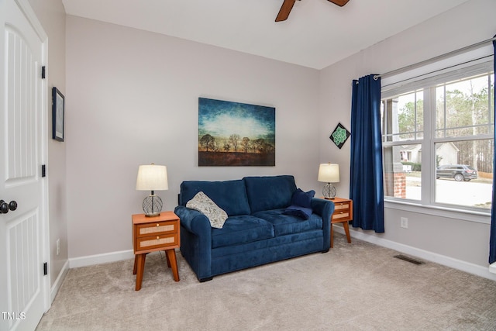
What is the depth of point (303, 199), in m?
3.406
